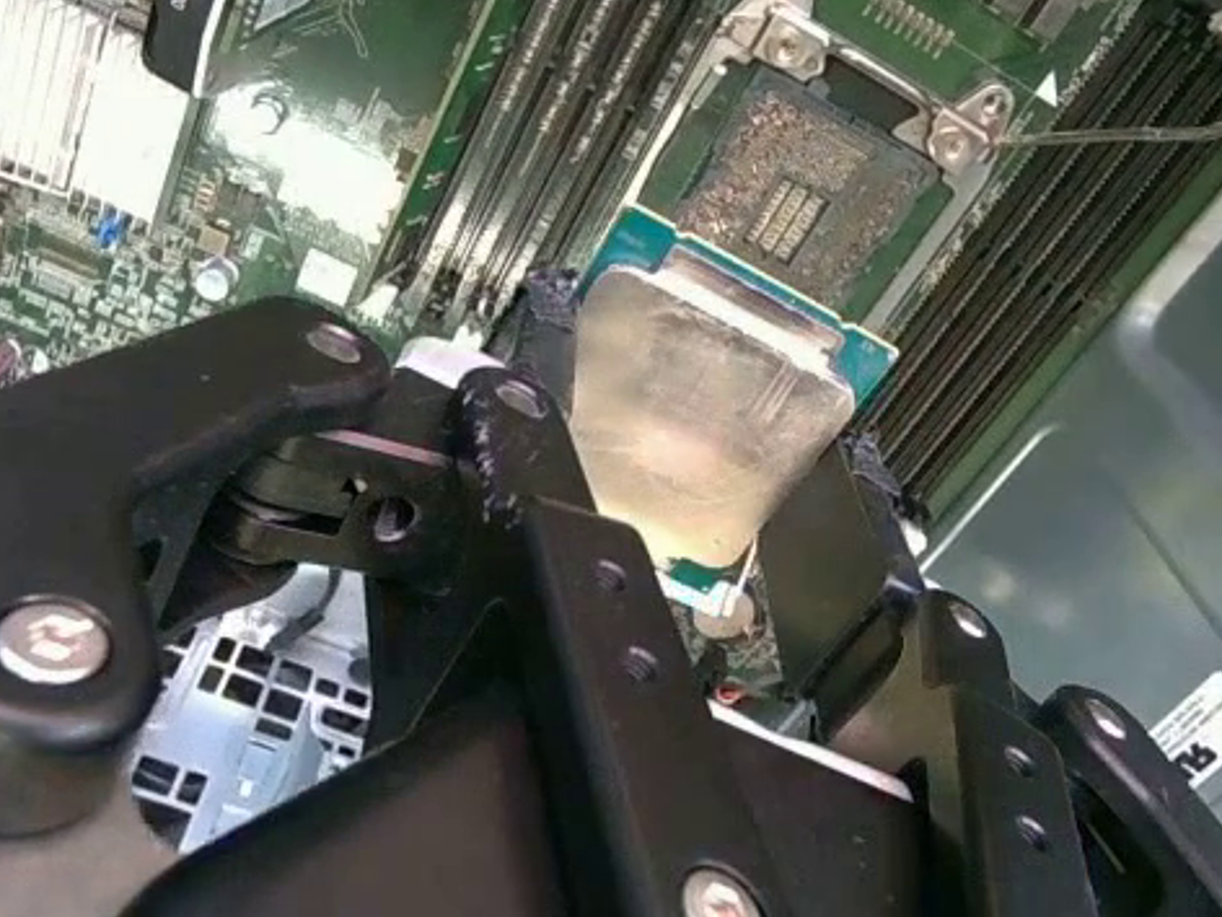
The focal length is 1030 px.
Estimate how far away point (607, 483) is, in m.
0.150
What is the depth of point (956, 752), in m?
0.091
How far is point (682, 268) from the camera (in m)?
0.138
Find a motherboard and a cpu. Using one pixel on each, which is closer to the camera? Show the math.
Motherboard: at (37, 278), depth ≈ 26.1 cm
Cpu: at (708, 382), depth ≈ 14.2 cm
Comparison: 14.2 < 26.1
Closer: cpu
